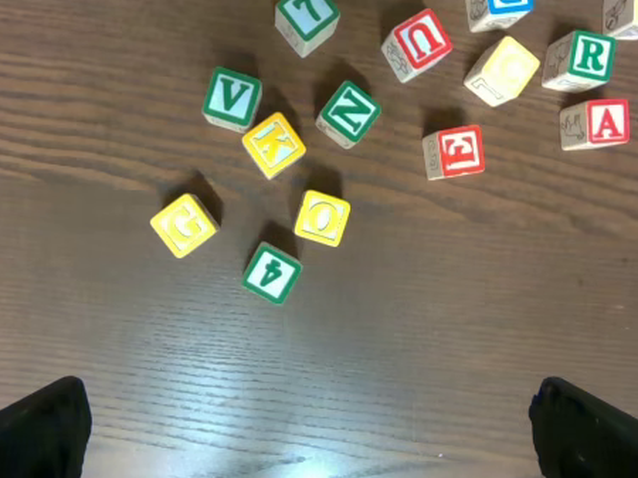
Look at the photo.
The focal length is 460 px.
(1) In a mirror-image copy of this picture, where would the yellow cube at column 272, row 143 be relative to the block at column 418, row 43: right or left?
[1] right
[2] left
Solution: [1] right
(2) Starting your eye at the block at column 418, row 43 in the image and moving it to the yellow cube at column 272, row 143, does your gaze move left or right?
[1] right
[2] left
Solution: [2] left
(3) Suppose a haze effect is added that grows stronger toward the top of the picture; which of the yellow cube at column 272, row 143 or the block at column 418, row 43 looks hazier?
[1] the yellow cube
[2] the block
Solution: [2] the block
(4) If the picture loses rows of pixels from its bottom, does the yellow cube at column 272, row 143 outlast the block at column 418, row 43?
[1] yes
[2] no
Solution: [2] no
